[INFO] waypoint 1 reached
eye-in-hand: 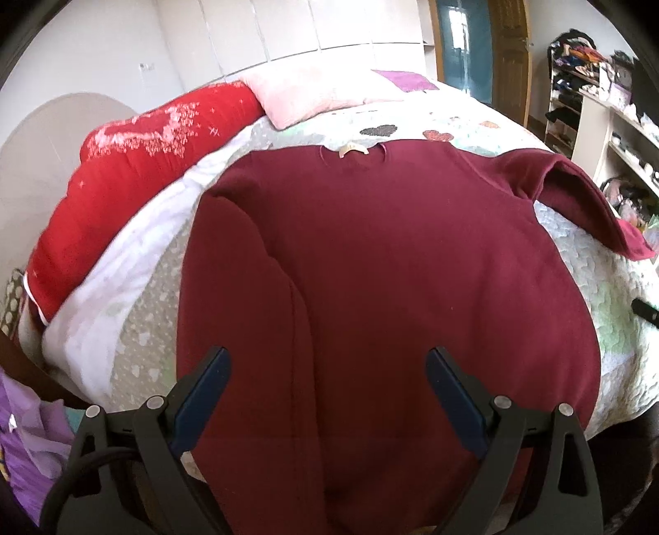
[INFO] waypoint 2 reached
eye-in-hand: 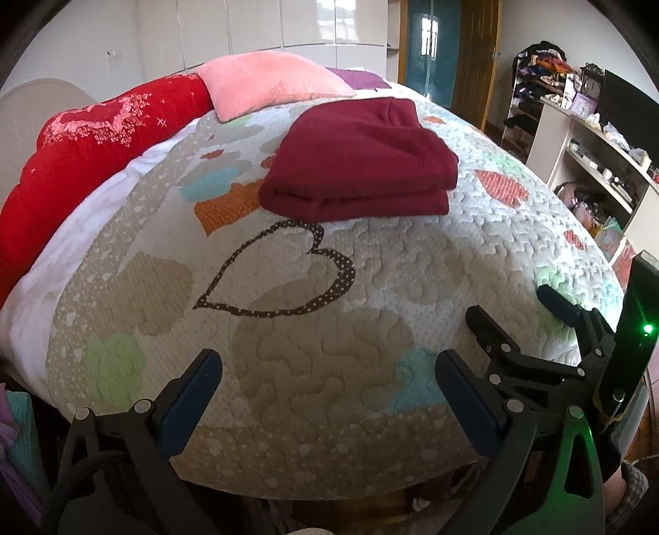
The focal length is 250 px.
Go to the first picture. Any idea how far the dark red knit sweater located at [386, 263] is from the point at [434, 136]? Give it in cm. 33.6 centimeters.
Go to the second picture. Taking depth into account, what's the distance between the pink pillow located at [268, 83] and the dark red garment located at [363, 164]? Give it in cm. 53.9 centimeters.
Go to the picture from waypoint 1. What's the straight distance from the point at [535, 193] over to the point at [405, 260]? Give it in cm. 19.9 centimeters.
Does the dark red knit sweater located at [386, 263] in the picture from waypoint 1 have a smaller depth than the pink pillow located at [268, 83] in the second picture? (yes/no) Yes.
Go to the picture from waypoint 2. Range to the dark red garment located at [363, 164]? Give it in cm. 19.7 centimeters.
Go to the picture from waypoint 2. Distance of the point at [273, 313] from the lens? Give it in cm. 17.4 centimeters.
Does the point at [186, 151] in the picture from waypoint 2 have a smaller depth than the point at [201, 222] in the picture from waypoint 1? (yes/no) No.
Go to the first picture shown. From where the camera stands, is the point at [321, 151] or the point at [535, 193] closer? The point at [535, 193].
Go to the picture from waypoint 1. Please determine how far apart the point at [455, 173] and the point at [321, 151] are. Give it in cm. 20.3 centimeters.
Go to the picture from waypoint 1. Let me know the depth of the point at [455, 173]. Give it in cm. 27.8 centimeters.
